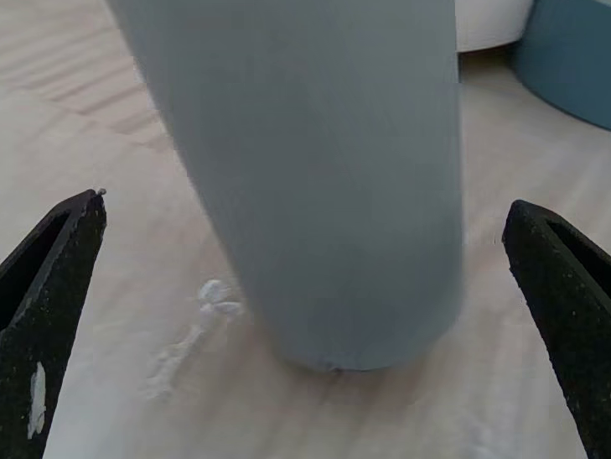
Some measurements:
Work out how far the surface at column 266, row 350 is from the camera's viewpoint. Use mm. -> The depth is 177 millimeters.
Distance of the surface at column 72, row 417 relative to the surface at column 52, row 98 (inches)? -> I get 7.5 inches.
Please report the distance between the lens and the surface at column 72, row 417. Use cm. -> Somewhere near 15.3 centimeters.
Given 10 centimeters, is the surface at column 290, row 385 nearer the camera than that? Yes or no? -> no
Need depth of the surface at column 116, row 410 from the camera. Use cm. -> Estimated at 15.6 centimeters.
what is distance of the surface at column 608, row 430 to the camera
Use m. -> That's 0.094 meters.
